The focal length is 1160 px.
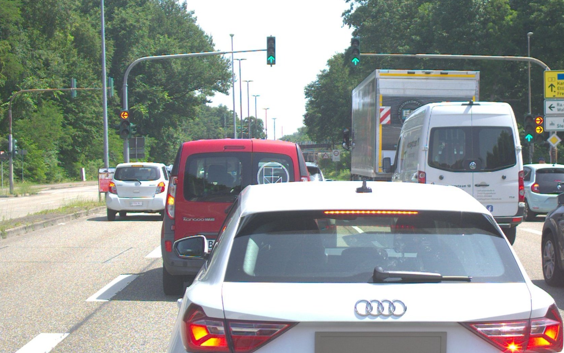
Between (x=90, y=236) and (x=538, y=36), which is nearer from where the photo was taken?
(x=90, y=236)

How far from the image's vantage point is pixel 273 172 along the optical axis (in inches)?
499

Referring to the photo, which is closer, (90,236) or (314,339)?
(314,339)

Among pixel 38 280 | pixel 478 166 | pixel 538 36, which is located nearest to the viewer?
pixel 38 280

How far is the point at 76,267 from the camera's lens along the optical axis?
16785 mm

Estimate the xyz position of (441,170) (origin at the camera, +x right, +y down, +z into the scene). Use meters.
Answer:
(2.84, -0.11, 20.74)

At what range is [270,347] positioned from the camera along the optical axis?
4.48 m

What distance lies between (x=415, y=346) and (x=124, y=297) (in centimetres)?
888

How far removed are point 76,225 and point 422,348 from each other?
76.3 feet

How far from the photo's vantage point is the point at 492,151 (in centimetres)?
2073

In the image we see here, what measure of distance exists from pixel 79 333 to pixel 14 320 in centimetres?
106

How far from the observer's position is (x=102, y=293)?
13546mm

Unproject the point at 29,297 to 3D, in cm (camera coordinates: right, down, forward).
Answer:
(-280, 133, 1288)

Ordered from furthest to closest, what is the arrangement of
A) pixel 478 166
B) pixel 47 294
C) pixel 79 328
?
pixel 478 166
pixel 47 294
pixel 79 328

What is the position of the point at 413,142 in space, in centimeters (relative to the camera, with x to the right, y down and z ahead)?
(271, -71, 2404)

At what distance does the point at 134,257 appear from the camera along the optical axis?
735 inches

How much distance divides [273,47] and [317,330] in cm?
4360

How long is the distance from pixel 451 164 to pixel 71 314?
13830mm

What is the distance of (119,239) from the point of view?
22760 millimetres

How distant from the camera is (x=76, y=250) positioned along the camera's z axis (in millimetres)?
19838

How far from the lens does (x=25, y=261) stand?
17.8 meters

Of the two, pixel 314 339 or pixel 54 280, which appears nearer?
pixel 314 339

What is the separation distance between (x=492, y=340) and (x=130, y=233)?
20.7 metres
